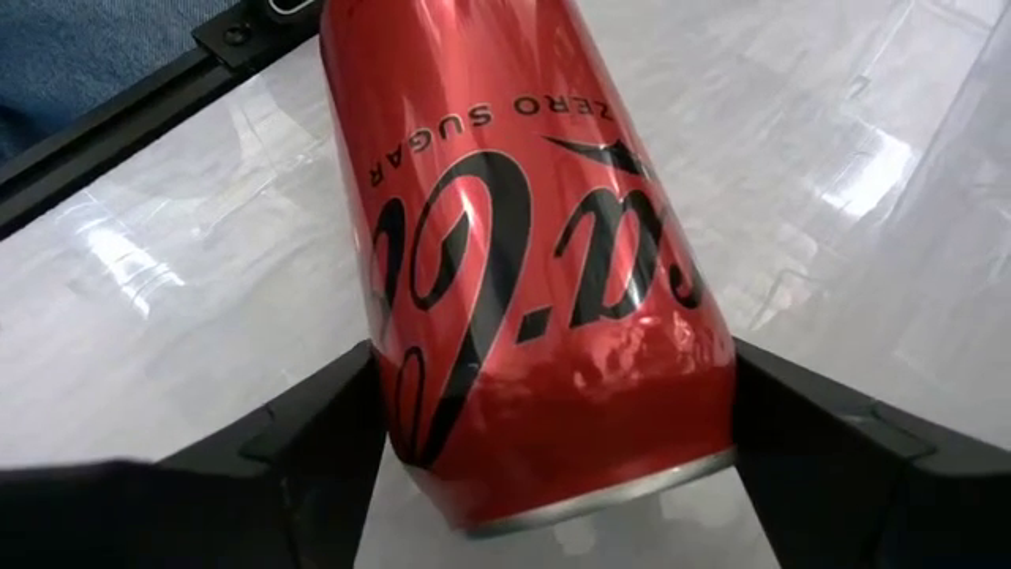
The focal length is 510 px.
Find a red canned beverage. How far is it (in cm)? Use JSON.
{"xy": [553, 342], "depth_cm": 7.6}
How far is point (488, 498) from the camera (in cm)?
7.6
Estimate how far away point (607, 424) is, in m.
0.07
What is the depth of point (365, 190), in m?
0.10
